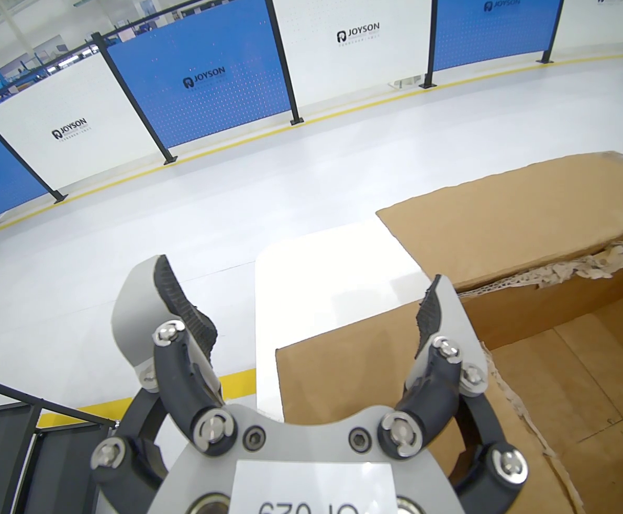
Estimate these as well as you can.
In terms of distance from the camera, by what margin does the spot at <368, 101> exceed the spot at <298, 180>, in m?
0.76
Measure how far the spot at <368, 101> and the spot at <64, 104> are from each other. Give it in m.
2.85
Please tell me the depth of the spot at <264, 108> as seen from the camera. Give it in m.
2.42
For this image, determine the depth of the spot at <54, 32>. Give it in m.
1.78
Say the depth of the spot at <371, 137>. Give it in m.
2.04
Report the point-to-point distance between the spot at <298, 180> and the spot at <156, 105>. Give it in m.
1.62
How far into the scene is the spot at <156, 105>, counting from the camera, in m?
2.21
